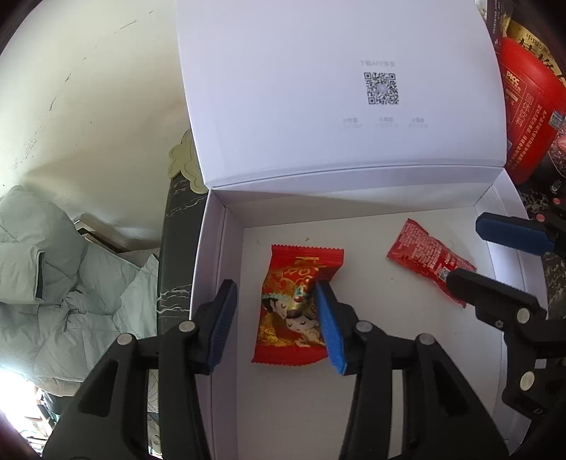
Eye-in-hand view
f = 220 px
What's the distance from my viewpoint to the candy @ (x=293, y=301)?
Answer: The camera is separated from the candy @ (x=293, y=301) by 0.121 m.
What's the distance from my viewpoint to the spot at pixel (x=345, y=269)?
Answer: The camera is separated from the spot at pixel (x=345, y=269) by 0.150 m.
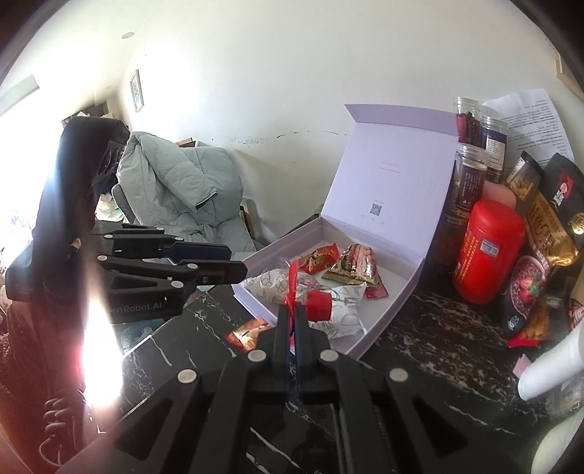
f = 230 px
What's the distance from my viewpoint to the red snack pkt @ (x=248, y=332)?
Answer: The camera is separated from the red snack pkt @ (x=248, y=332) by 0.302 m.
What's the distance from my viewpoint to the spot at pixel (x=412, y=307)?
Answer: The camera is separated from the spot at pixel (x=412, y=307) by 0.307 m.
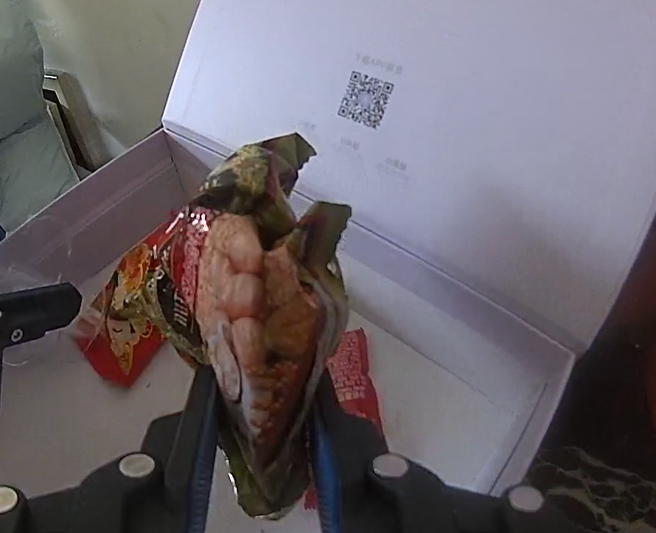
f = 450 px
What's the distance from my viewpoint to the small red sachet @ (x=353, y=363)?
Answer: The camera is separated from the small red sachet @ (x=353, y=363) by 0.192 m.
What's the distance from my viewpoint to the spot at pixel (x=313, y=127)?
Answer: The camera is separated from the spot at pixel (x=313, y=127) by 0.178 m.
